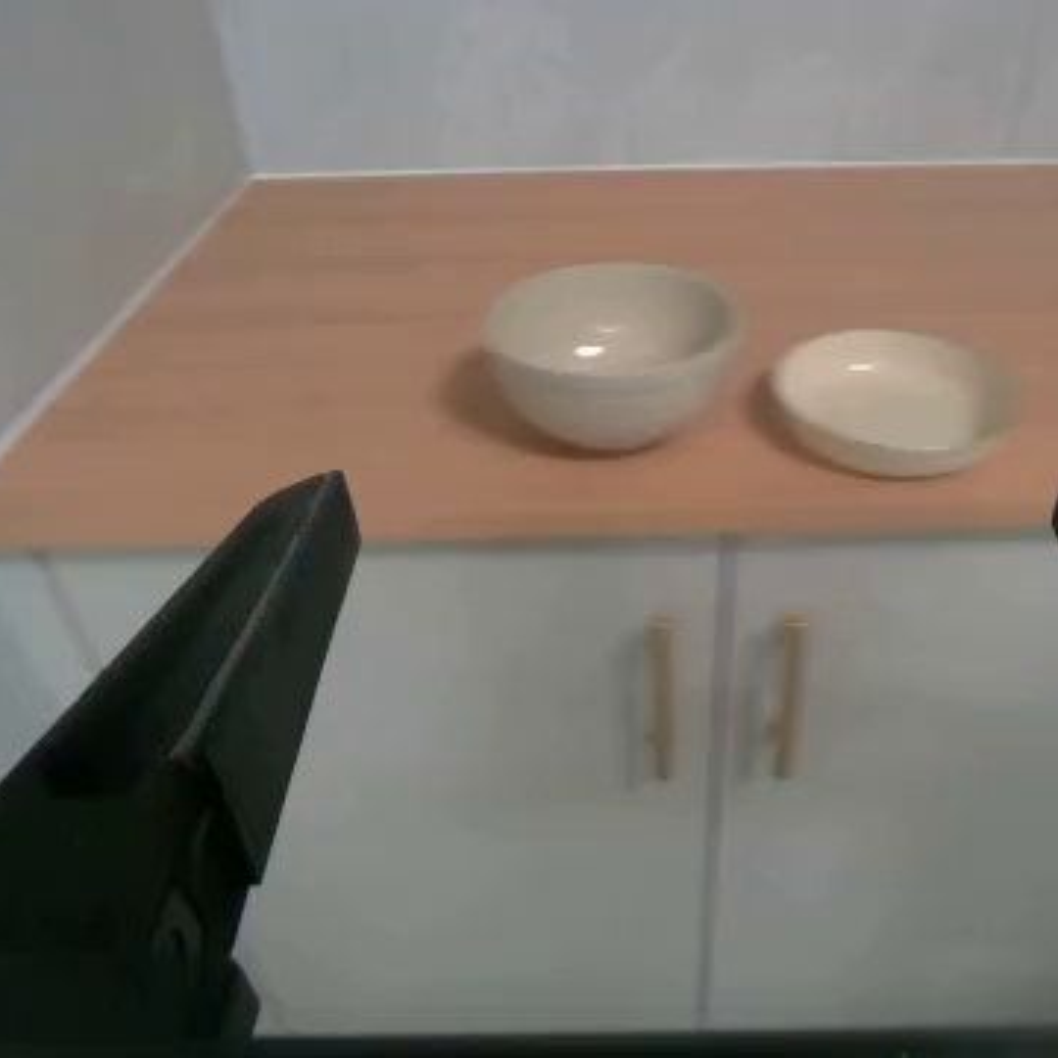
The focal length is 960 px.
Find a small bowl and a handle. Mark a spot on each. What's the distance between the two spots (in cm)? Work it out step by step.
Small bowl: pixel (615, 336), depth: about 57.5 cm
Handle: pixel (783, 733), depth: about 60.7 cm
Difference in the image plane: about 26.5 cm
Depth difference = 60.7 - 57.5 = 3.2 cm
Total distance = sqrt(difference in the image plane^2 + depth difference^2) = sqrt(26.5^2 + 3.2^2) = 26.7 cm
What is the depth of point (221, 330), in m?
0.656
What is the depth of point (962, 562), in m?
0.535
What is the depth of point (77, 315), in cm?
61.7
